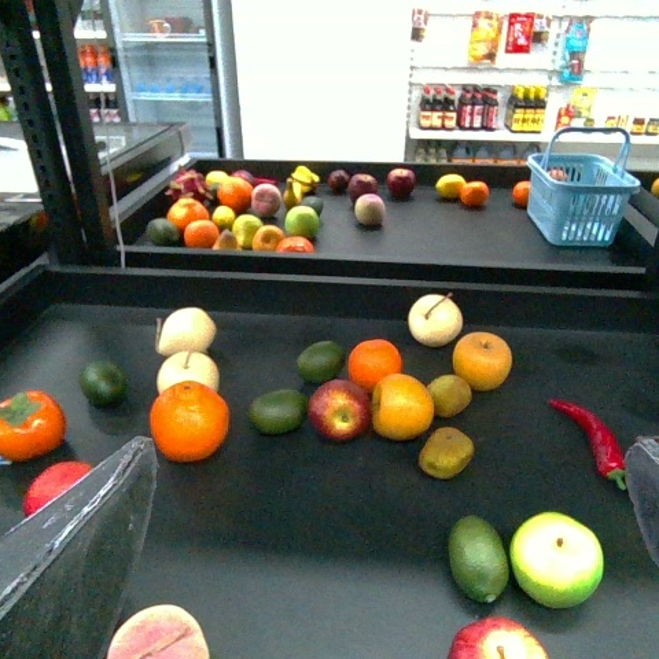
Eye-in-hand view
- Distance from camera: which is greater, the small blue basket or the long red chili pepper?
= small blue basket
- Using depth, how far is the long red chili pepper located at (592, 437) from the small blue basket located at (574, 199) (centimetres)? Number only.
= 79.5
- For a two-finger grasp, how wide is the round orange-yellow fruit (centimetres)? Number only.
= 8.1
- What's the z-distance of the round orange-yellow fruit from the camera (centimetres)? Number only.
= 68.7
